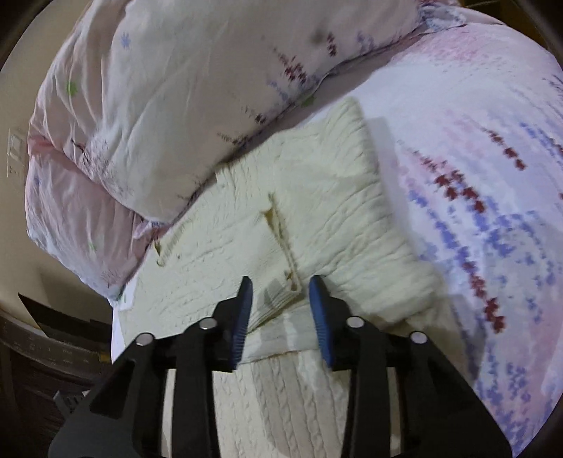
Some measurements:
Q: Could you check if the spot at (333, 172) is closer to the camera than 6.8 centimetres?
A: Nope.
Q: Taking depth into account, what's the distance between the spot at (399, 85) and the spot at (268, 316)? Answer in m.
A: Roughly 0.222 metres.
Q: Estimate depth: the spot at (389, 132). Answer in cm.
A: Roughly 13.6 centimetres.
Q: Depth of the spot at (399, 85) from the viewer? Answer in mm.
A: Roughly 142 millimetres.
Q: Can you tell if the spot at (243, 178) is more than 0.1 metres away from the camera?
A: Yep.
